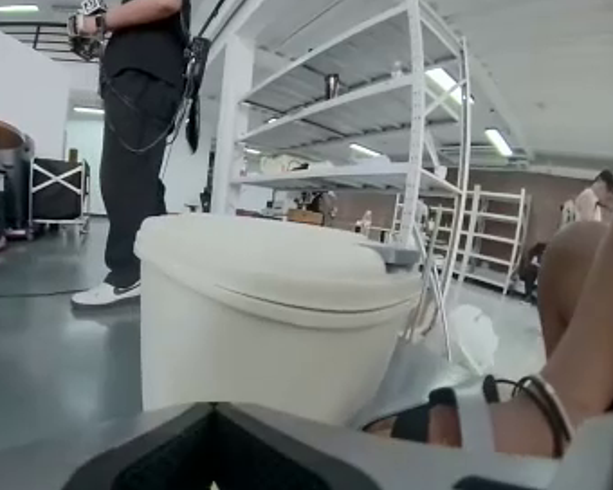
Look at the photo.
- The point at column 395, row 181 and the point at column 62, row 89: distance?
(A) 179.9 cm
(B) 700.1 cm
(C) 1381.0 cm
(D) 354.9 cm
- (D)
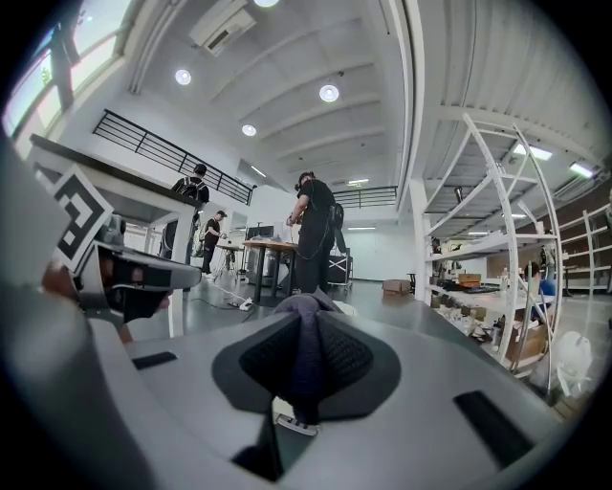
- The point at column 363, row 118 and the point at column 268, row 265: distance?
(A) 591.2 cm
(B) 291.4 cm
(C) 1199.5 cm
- (A)
